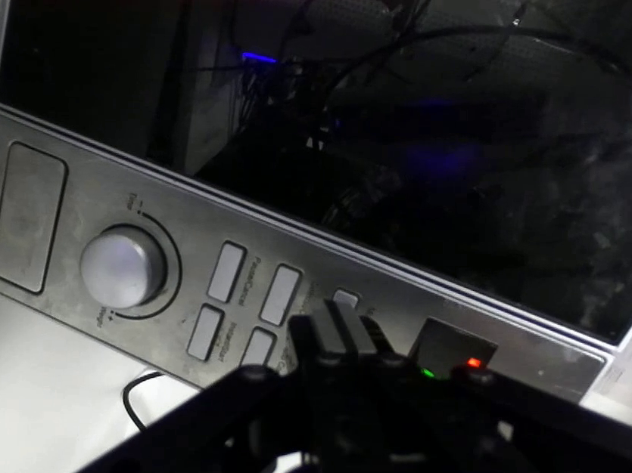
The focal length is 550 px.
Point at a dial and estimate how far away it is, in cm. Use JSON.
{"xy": [121, 269], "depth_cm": 20.8}
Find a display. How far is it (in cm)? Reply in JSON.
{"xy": [449, 344], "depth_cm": 18.7}
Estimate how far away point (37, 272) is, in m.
0.235
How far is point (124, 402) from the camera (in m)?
0.654
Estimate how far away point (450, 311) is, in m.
0.184
